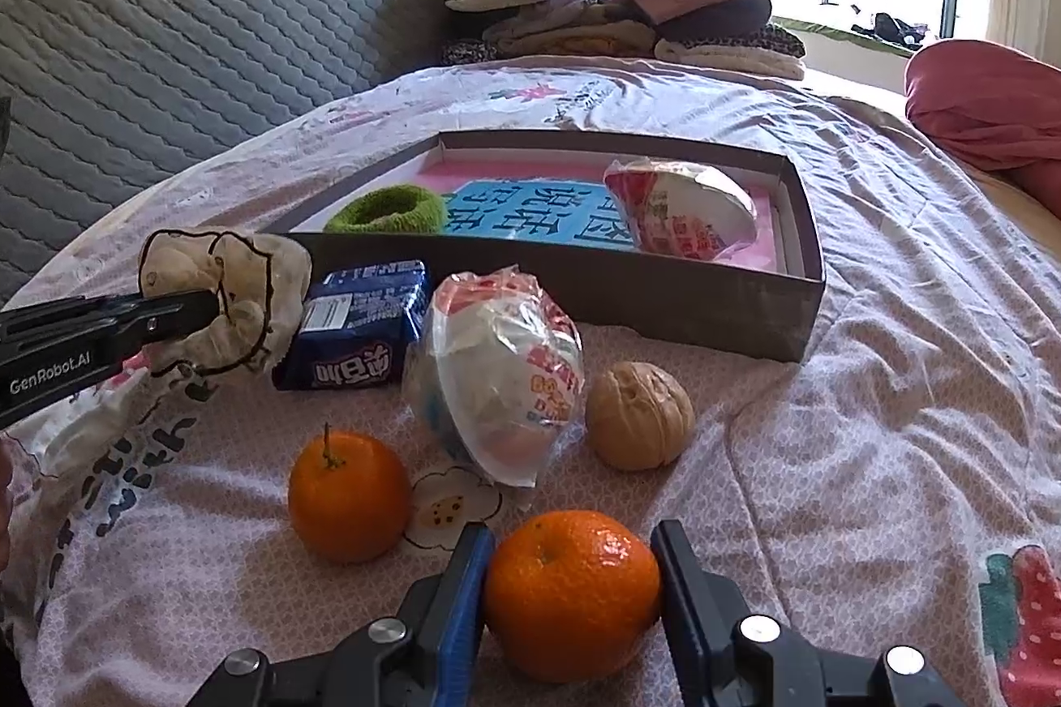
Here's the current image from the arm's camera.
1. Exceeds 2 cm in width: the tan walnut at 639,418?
yep
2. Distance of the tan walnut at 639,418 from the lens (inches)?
5.5 in from the camera.
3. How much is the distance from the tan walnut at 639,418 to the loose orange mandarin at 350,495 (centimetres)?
Straight line: 8.3 cm.
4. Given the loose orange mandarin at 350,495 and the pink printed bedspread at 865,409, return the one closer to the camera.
The loose orange mandarin sits closer.
